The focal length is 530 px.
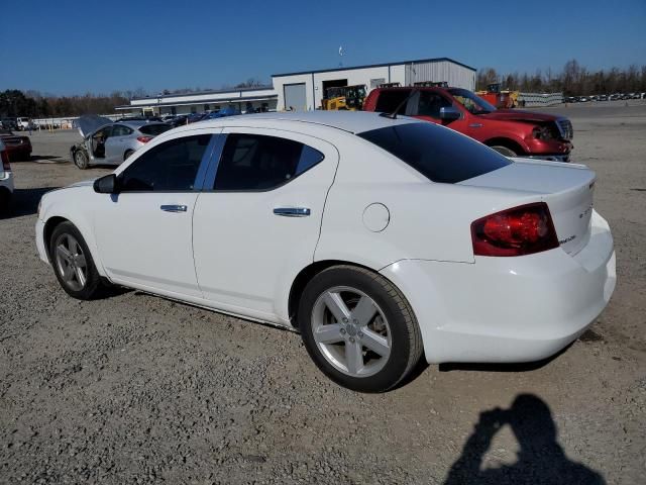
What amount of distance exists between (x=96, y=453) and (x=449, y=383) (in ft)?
6.57

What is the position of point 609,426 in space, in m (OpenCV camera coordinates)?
(1.46, 0.94, 2.71)

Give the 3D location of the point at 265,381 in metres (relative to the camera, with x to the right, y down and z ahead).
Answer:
(-0.36, 0.87, 3.34)

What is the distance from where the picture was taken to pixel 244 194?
3418 mm

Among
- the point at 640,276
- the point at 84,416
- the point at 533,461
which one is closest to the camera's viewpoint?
the point at 533,461

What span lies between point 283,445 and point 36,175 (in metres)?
16.0

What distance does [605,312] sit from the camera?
4082 millimetres

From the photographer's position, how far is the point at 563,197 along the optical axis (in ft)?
9.06

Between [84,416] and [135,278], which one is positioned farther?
[135,278]

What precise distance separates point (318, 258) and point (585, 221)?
157 centimetres

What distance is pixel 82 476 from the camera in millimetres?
2531

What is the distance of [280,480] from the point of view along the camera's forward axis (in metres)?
2.46

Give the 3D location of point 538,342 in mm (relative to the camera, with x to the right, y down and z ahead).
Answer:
(1050, 484, 2584)

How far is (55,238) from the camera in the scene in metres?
4.84

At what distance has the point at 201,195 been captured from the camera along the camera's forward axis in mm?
3648

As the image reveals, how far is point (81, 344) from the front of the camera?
3969 mm

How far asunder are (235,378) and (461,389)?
140 centimetres

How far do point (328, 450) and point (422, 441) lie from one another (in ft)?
1.57

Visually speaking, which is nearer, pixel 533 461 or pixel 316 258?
pixel 533 461

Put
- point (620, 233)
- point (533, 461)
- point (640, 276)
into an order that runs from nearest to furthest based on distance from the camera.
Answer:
point (533, 461), point (640, 276), point (620, 233)

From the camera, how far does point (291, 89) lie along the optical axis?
6469 cm

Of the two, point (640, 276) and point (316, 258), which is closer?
point (316, 258)

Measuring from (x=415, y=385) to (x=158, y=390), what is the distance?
5.15 ft
